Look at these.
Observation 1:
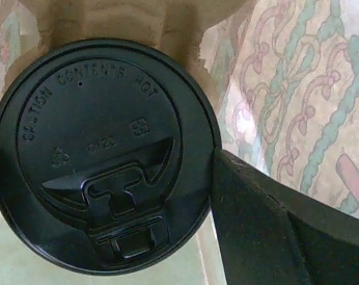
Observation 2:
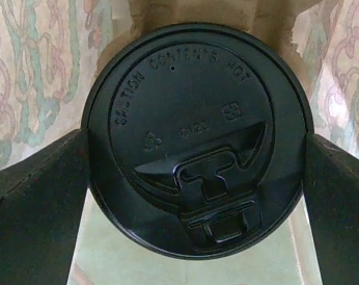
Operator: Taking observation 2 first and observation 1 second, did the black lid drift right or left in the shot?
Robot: left
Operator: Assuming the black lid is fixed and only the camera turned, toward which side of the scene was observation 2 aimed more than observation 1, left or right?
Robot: left
